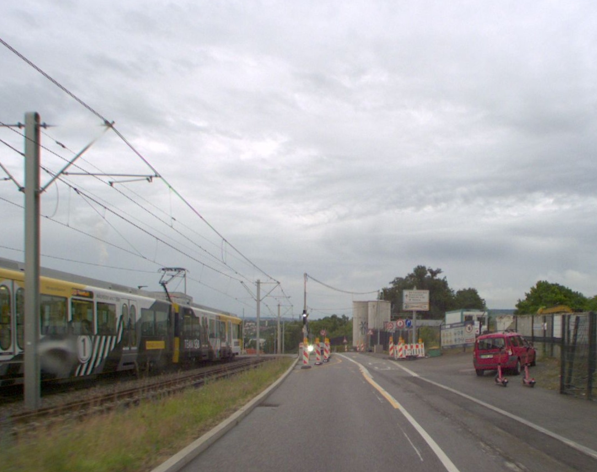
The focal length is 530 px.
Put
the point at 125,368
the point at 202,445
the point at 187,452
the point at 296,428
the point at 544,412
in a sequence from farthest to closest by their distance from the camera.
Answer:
the point at 125,368, the point at 544,412, the point at 296,428, the point at 202,445, the point at 187,452

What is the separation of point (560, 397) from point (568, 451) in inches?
263

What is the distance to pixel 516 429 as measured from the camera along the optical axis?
8266 millimetres

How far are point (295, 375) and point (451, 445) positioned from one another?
1627 cm

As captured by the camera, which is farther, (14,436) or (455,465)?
(455,465)

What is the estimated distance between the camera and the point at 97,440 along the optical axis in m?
6.38

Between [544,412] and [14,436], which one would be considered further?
[544,412]

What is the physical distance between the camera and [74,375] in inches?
683

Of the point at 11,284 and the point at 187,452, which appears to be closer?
the point at 187,452

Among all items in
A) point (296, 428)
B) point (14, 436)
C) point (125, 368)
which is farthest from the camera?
point (125, 368)

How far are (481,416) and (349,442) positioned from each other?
3.83 m

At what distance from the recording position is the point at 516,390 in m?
14.5

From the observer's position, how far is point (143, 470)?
5.97m

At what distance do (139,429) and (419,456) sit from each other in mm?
3945

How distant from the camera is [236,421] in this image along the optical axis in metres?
9.65

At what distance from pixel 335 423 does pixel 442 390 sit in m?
6.83

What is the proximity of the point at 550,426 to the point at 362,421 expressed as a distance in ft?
11.1

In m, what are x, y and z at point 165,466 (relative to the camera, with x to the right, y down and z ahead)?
(-1.52, 2.63, 6.01)

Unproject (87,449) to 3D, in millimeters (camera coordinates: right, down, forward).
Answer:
(-2477, 2506, 6277)

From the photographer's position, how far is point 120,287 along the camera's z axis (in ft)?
72.3

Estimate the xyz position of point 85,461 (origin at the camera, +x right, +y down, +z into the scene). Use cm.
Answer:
(-229, 241, 572)

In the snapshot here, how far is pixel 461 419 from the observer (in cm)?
954

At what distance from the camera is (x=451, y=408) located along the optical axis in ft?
36.8
